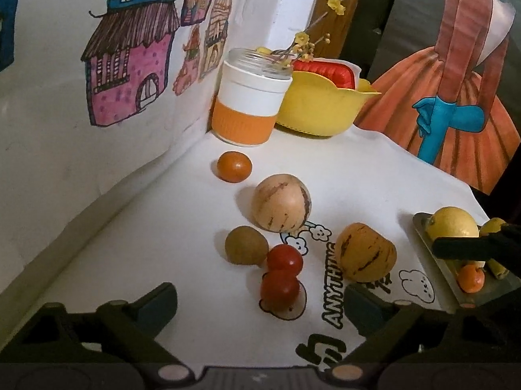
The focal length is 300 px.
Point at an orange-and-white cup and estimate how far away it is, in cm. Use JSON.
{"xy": [249, 99], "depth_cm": 31.3}
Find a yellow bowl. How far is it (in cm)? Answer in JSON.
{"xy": [318, 108], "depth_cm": 38.3}
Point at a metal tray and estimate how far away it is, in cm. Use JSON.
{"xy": [494, 288], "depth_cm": 25.2}
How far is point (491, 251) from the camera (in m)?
0.167
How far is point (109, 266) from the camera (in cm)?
16.7
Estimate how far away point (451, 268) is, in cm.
25.3
